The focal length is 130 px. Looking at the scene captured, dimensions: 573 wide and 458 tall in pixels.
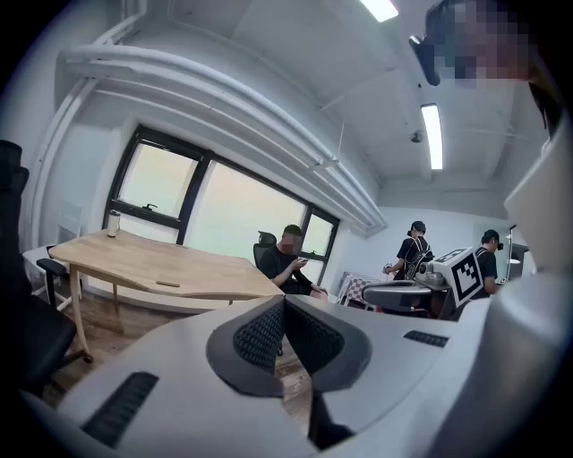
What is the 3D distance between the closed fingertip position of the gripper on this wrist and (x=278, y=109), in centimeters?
126.8

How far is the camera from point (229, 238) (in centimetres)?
164.1

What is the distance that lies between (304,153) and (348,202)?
5.032ft

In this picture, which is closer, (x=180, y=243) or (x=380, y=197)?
(x=180, y=243)

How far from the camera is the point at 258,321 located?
74mm

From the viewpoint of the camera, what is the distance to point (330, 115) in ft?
6.20

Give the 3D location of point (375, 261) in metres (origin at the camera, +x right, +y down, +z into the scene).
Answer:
(2.339, 0.854, 3.026)

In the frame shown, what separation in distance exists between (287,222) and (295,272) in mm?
924

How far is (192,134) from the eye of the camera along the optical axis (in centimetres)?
97.8

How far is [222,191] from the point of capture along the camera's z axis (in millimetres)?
1525

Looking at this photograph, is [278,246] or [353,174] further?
[353,174]

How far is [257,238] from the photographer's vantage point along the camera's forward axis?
187.4cm

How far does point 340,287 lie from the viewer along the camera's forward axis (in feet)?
9.65

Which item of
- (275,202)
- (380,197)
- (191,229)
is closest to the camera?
(191,229)

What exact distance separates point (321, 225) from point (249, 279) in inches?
82.89

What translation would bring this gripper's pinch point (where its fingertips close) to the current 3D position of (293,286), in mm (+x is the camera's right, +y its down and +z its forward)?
(84, 551, 1218)

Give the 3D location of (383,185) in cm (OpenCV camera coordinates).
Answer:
(289.8, -125.6, 332.3)

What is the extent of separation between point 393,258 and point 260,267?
3272 mm

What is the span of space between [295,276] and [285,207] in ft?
3.60

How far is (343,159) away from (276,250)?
2.06 metres

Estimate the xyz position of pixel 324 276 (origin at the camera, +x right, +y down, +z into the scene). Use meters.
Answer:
(0.910, 1.099, 2.887)

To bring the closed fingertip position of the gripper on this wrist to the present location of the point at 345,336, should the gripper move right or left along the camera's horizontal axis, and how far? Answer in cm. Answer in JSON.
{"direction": "right", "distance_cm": 2.0}

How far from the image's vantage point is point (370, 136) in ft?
6.67

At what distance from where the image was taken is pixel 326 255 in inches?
113.49

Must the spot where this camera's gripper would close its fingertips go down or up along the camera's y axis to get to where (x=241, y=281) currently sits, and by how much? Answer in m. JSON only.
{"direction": "down", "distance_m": 0.301}

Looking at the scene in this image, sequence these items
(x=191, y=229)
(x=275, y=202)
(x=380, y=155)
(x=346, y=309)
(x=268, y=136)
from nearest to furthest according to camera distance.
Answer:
(x=346, y=309)
(x=268, y=136)
(x=191, y=229)
(x=275, y=202)
(x=380, y=155)

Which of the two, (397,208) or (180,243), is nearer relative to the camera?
(180,243)
